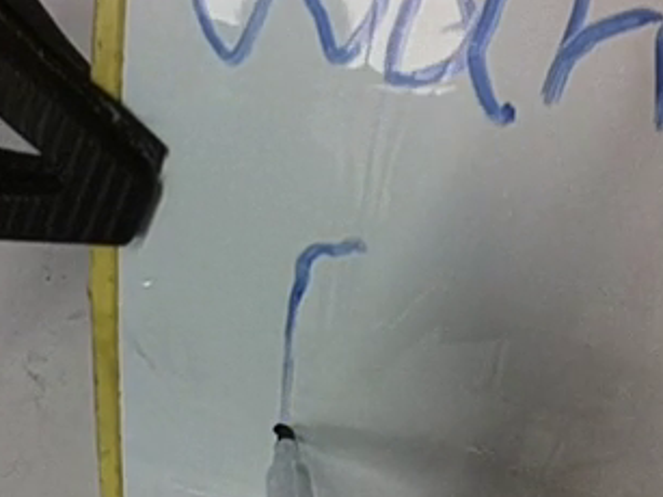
### What's the distance from my viewpoint to point (281, 39)? Roughly is fine. Say it as you would aloud.
Eleven centimetres.

### How far off is point (530, 390) from whoever took this picture? Roughly is fine. Say it as you would aloud.
Thirteen centimetres.

### Could you tell me how far apart point (281, 39) and point (249, 450) really are? Roughly is fine. Say it as you would aloud.
Eight centimetres.

### Which of point (249, 450) and point (379, 111) is at the front, depth-wise?
Point (379, 111).

### camera to point (283, 78) distance pls
Roughly is fine. Say it as you would aloud.
Twelve centimetres.

